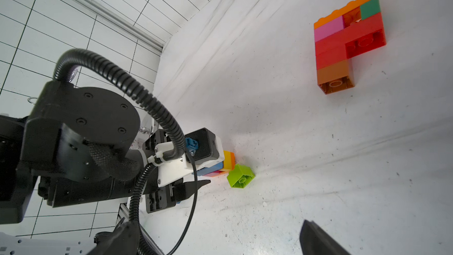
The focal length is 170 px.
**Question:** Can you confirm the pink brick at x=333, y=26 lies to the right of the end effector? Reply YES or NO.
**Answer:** YES

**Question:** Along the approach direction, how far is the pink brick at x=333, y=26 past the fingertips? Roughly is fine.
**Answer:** 18 cm

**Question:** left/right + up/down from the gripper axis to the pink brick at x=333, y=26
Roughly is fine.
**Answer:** right by 14 cm, up by 10 cm

